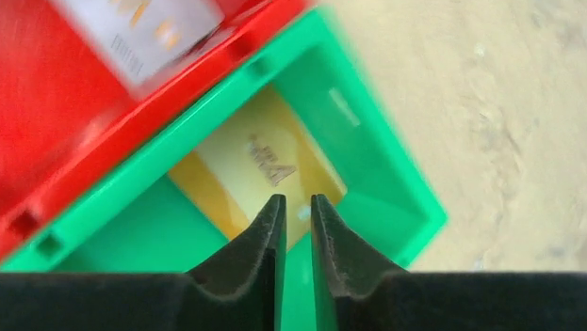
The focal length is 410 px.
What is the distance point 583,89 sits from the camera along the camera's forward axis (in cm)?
34.7

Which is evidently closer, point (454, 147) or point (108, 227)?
point (108, 227)

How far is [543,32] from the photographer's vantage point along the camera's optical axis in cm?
31.9

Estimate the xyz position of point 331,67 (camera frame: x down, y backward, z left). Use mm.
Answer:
(-40, -167, -16)

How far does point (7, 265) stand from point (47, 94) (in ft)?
0.309

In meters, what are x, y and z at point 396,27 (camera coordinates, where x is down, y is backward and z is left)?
(-0.090, -0.264, -0.067)

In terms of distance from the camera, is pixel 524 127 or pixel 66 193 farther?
pixel 524 127

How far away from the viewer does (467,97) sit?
0.969ft

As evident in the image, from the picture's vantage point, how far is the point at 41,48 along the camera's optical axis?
190 millimetres

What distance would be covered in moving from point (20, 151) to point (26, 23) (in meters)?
0.059

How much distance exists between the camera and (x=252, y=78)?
0.150 meters

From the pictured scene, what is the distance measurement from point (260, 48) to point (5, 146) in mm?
130

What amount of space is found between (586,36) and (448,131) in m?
0.171

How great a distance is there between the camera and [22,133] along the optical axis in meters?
0.191

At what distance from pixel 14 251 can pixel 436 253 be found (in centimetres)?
26.2

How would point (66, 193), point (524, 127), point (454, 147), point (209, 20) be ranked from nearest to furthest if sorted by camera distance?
point (66, 193)
point (209, 20)
point (454, 147)
point (524, 127)

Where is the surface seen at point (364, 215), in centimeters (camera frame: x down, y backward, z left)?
(2.8, -23.1, -4.0)

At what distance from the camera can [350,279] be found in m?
0.073

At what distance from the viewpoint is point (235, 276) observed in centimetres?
7.6

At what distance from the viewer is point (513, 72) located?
31.1cm

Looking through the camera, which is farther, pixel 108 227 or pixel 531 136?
pixel 531 136

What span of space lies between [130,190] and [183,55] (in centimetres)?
9.9

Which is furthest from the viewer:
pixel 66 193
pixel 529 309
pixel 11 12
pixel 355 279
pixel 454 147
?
pixel 454 147
